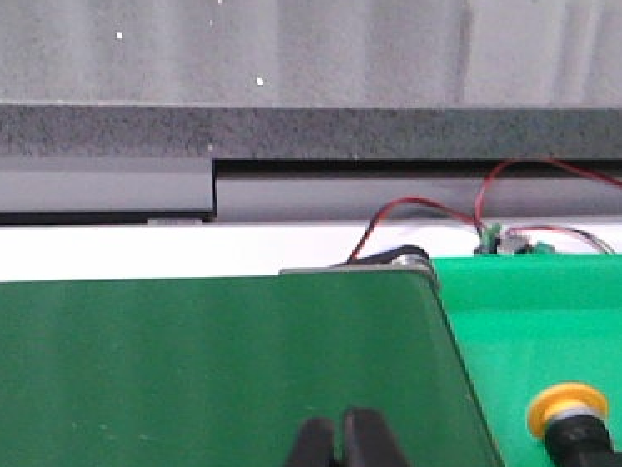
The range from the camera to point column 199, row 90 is 51 cm.
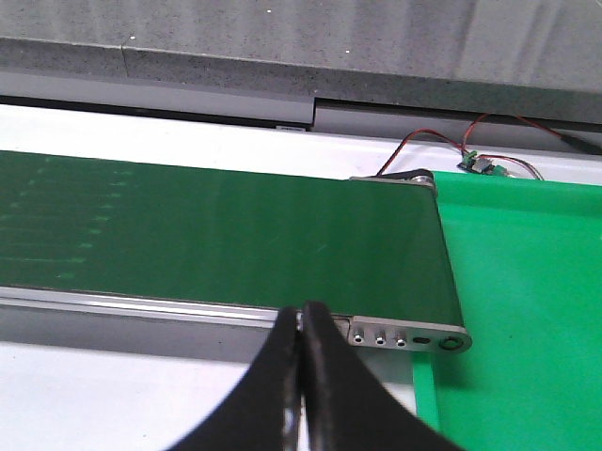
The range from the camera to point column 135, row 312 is 31 cm.
